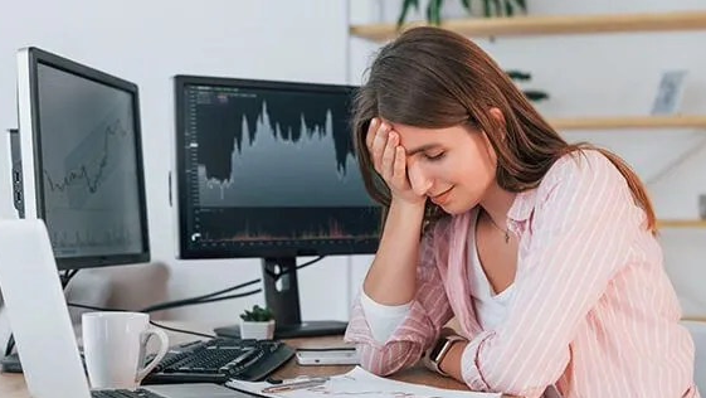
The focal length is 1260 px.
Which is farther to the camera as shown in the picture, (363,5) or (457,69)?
(363,5)

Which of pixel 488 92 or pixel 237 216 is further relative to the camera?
pixel 237 216

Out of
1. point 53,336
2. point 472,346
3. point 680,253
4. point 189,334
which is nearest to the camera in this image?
point 53,336

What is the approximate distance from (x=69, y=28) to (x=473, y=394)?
3533 millimetres

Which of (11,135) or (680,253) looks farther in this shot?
(680,253)

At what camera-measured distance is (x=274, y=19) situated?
14.6 feet

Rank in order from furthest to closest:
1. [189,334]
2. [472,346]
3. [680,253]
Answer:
[680,253], [189,334], [472,346]

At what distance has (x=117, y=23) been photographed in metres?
4.61

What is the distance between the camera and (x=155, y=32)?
4579 mm

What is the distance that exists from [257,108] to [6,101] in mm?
2729

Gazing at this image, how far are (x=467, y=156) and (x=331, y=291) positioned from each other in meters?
2.82

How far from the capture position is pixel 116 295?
416 centimetres

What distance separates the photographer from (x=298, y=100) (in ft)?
7.78

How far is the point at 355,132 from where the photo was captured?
5.65 feet

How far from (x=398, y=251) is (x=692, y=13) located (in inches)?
90.2

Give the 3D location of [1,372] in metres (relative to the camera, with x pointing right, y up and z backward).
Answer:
(-0.47, -0.23, -1.70)

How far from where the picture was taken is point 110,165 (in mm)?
2006

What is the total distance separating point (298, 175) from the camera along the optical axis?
7.79ft

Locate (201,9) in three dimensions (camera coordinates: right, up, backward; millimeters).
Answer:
(-543, 681, -4520)

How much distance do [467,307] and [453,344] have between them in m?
0.13

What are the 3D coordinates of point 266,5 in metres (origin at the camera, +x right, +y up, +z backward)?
(-0.31, 0.68, -4.45)

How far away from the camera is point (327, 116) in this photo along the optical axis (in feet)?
7.86

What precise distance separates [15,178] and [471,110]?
64 centimetres
